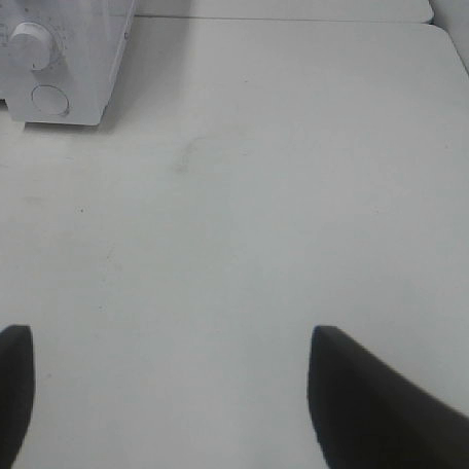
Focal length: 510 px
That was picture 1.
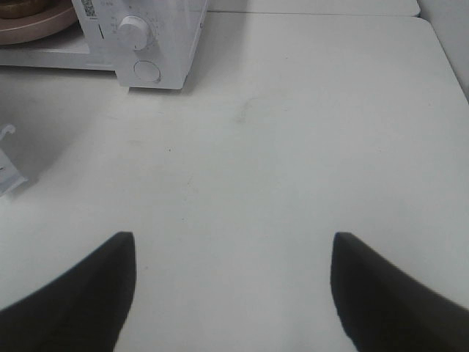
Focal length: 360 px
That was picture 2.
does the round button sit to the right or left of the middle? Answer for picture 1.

Left.

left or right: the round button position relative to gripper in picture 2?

Left.

